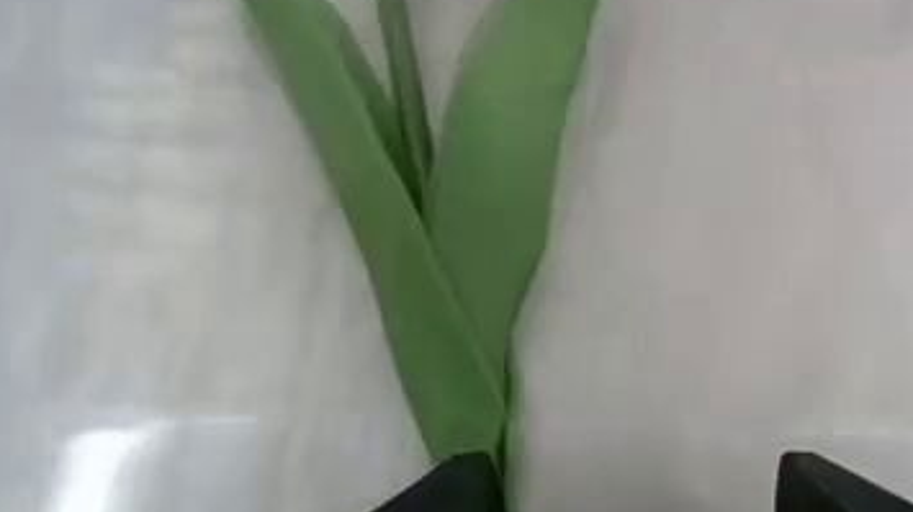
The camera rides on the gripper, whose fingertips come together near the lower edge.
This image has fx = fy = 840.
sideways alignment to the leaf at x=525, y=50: left by 1.5 centimeters
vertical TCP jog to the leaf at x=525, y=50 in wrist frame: up by 5.5 centimeters
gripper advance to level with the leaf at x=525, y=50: 4.3 centimeters
